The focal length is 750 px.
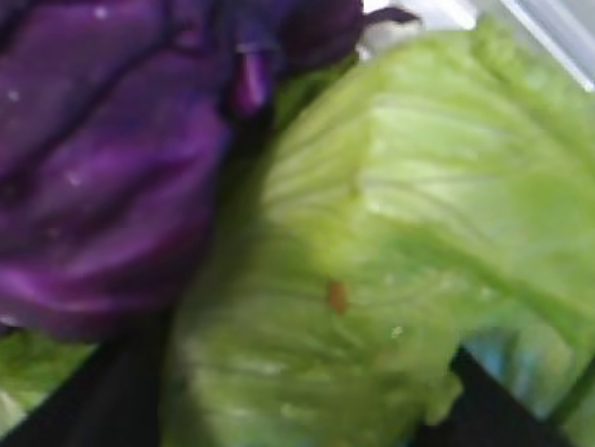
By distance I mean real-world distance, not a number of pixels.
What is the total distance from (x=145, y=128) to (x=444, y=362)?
4.9 cm

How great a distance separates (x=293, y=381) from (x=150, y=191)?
31 millimetres

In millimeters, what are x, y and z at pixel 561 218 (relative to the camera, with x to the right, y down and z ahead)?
(36, -1, 104)

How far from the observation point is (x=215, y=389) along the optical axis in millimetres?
100

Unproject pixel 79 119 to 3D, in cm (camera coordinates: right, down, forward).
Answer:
(-2.6, -1.3, 9.0)

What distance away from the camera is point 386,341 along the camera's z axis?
3.84 inches

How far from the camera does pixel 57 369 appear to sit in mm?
122

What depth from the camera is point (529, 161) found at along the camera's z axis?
10.2 cm

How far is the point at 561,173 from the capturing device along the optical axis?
0.341ft

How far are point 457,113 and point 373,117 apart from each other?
0.011 m

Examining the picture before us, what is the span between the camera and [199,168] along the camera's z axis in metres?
0.096

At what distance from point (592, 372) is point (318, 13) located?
69 millimetres

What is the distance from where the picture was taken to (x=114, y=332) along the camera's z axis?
104 millimetres

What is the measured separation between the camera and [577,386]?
119 millimetres

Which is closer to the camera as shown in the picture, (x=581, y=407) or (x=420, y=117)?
(x=420, y=117)

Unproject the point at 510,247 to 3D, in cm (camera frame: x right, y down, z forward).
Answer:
(2.8, 0.3, 10.1)

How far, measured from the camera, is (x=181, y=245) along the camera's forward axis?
9.9 centimetres

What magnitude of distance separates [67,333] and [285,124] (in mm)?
42

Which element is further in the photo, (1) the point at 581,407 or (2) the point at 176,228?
(1) the point at 581,407

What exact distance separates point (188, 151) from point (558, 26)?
0.074 metres

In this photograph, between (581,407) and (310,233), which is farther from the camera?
(581,407)
